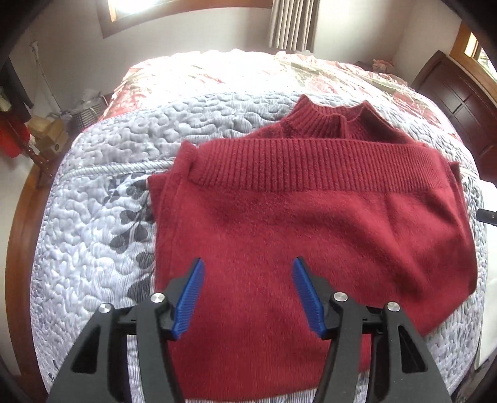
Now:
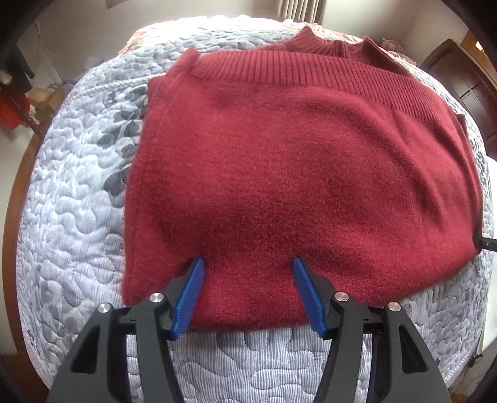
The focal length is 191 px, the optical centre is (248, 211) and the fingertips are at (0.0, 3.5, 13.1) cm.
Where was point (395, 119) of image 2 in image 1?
[387, 207]
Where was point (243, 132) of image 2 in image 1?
[246, 255]
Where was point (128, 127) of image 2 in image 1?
[137, 231]
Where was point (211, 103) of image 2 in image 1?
[214, 220]
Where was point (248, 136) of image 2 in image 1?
[249, 259]
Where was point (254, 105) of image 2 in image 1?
[254, 221]
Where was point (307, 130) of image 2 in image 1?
[301, 250]
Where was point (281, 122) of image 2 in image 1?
[279, 241]
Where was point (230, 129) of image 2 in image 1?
[234, 252]
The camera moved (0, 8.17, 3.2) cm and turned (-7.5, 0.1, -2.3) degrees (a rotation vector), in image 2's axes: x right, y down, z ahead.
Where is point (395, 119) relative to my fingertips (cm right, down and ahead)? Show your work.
Match in image 1: (387, 207)
Lens distortion: too large to triangulate
Depth ≈ 14.6 cm
Right of the camera ≈ 16.3 cm
Down from the camera ≈ -10.2 cm
Offset = (right, down, depth) - fingertips = (16.3, -10.2, 14.6) - (0.0, 3.5, 13.1) = (16.3, -13.7, 1.5) cm
Between the fingers? no
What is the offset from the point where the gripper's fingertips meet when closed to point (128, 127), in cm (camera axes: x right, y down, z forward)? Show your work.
Match in image 1: (137, 231)
Lens distortion: too large to triangulate
Depth ≈ 15.8 cm
Right of the camera ≈ -12.6 cm
Down from the camera ≈ -8.9 cm
Offset = (right, down, depth) - fingertips = (-12.6, -8.9, 15.8) - (0.0, 3.5, 13.1) = (-12.6, -12.4, 2.7) cm
Between the fingers? no
